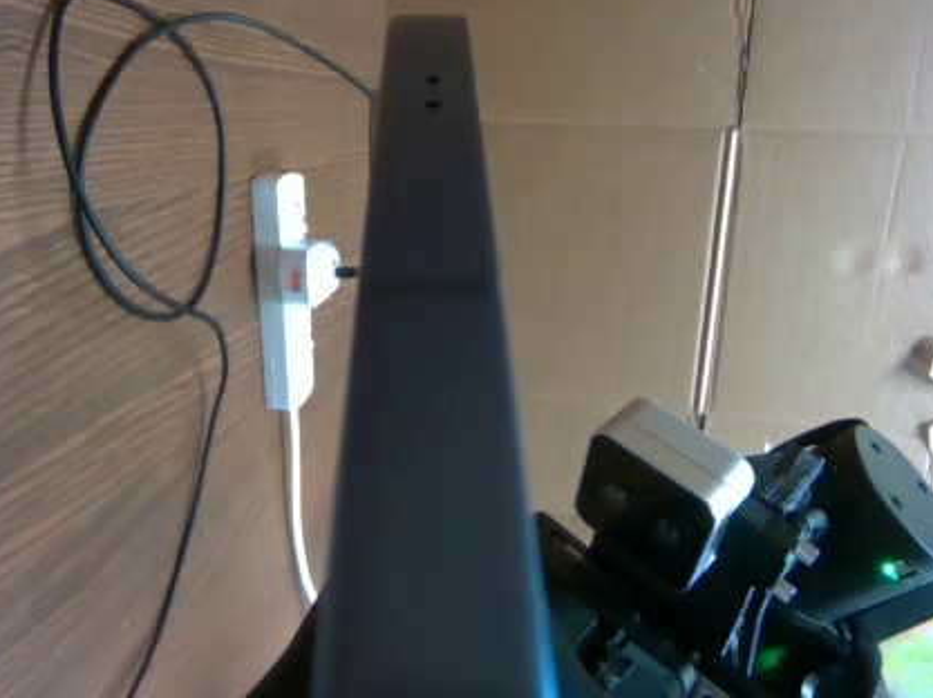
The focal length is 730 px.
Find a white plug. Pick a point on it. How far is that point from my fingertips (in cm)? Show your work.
Where the fingertips would meet: at (437, 553), depth ≈ 9.5 cm
White plug: at (296, 260), depth ≈ 59.4 cm
Forward = object depth - fingertip depth = 59.4 - 9.5 = 49.9 cm
Right of the fingertips ≈ -12.0 cm
Down from the fingertips ≈ -6.3 cm
Straight-line distance = sqrt(forward^2 + right^2 + down^2) = sqrt(49.9^2 + (-12.0)^2 + (-6.3)^2) = 51.7 cm
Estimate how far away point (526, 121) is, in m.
0.94
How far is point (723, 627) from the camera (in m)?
0.22
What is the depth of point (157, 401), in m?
0.48
